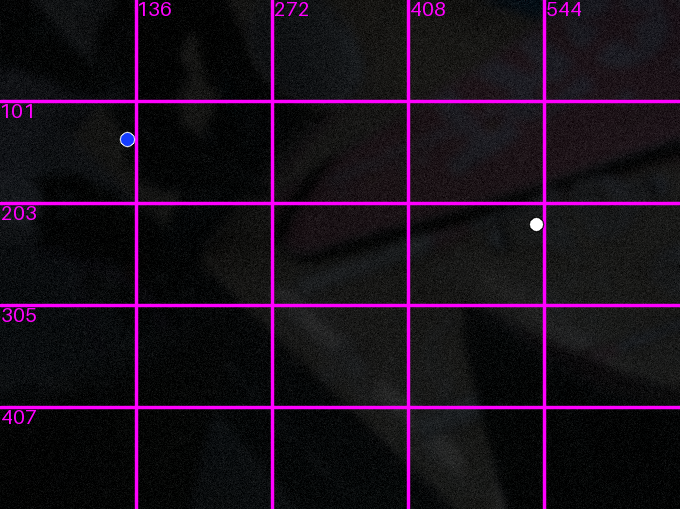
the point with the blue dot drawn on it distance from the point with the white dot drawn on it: 35.7 centimeters
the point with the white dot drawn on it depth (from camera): 40.9 centimeters
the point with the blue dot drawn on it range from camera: 24.0 centimeters
